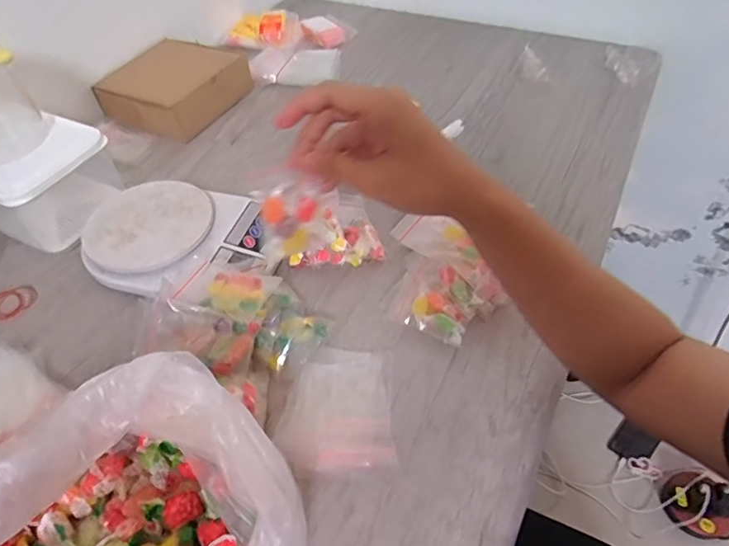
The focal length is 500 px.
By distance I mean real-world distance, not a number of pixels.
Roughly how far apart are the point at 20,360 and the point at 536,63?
72.7 cm

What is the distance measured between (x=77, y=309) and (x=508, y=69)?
2.210ft

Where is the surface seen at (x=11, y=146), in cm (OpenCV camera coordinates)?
(-39.4, -14.2, 55.0)

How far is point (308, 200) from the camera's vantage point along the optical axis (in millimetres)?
322

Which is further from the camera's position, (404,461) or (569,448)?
(569,448)

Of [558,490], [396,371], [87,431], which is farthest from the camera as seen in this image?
[558,490]

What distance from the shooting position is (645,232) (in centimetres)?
104.6

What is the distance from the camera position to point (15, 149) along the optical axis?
0.555 metres

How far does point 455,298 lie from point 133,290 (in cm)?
31.7

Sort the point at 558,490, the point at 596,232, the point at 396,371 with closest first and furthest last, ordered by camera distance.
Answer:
the point at 396,371, the point at 596,232, the point at 558,490

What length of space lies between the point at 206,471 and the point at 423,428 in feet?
0.547

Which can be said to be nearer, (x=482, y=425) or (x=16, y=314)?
(x=482, y=425)

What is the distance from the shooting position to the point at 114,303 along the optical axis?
50.0 cm

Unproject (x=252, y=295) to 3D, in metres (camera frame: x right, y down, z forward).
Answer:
(-0.095, 0.019, 0.419)

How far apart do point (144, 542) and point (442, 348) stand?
0.263 meters

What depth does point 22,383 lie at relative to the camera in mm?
419

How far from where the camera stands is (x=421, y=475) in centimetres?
37.1

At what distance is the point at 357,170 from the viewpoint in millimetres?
287

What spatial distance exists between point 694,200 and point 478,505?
856 mm

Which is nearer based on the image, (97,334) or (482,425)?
(482,425)

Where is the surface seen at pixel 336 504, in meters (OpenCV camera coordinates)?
(-0.021, 0.171, 0.367)

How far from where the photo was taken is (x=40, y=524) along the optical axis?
315mm

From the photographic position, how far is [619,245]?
110.0 cm
